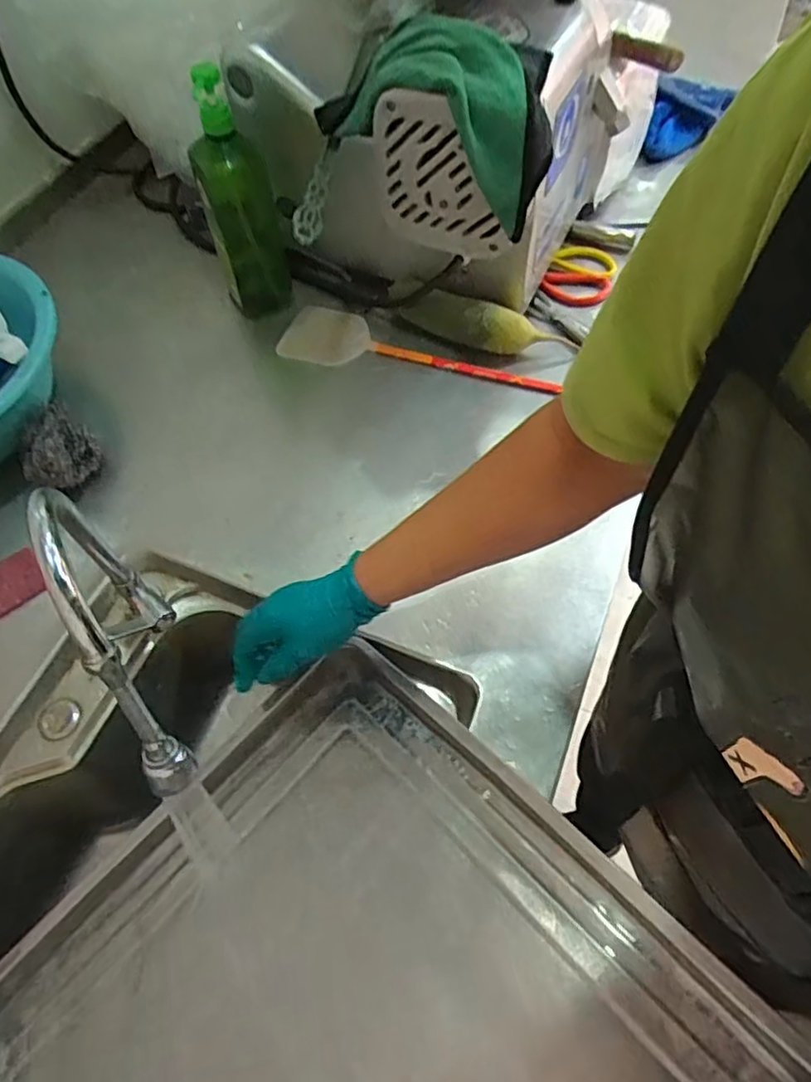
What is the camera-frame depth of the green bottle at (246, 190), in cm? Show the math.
Edges: (196, 64), (273, 314)
True span across the line of sight ≈ 31.5 cm
Apparent span = √((273 - 196)² + (314 - 64)²) = 262 px
Focal length ≈ 640 px
Distance = focal length · true span / apparent span = 640 · 31.5 / 262 = 76.9 cm
